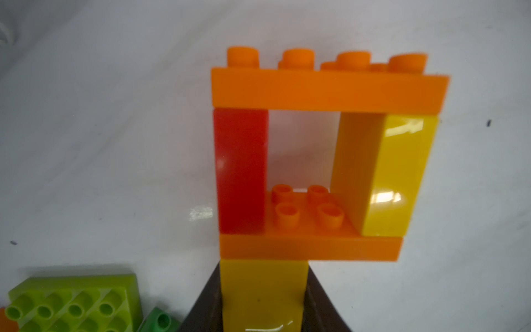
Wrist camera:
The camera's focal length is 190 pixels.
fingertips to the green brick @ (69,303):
4.2 in
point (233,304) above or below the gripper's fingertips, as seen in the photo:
below
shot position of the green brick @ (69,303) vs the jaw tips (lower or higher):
lower
